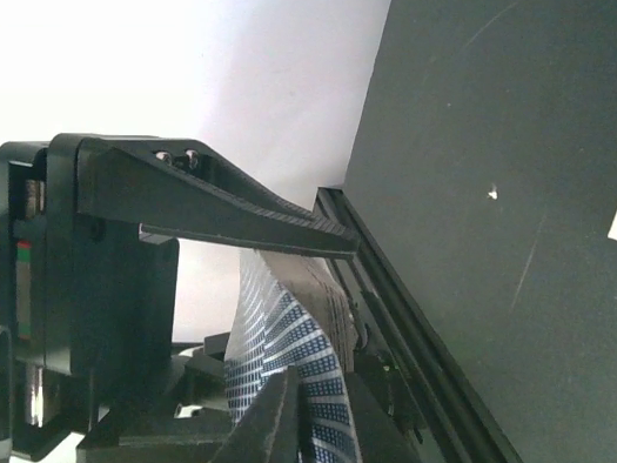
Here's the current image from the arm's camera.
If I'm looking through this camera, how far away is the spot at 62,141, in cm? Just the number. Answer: 12.2
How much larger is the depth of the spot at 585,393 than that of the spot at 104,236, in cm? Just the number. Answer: 7.6
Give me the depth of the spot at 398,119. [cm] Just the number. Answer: 41.9
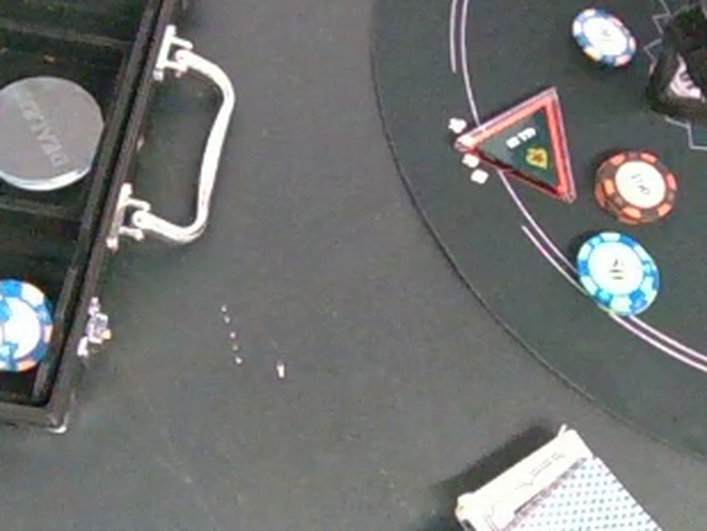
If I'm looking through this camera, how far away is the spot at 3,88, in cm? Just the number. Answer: 46.2
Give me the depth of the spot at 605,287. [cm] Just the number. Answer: 45.3
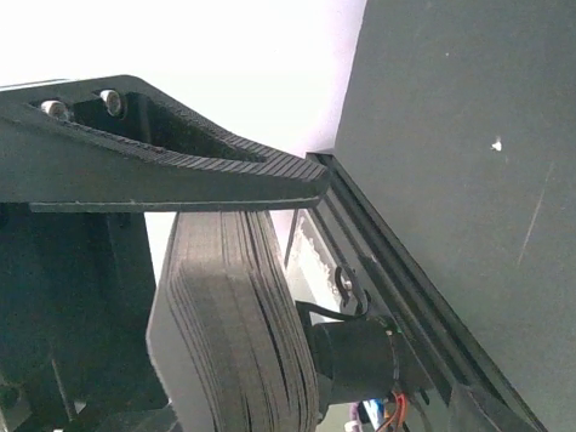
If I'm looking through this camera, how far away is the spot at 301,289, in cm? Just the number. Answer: 61.4
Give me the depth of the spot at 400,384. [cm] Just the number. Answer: 34.6
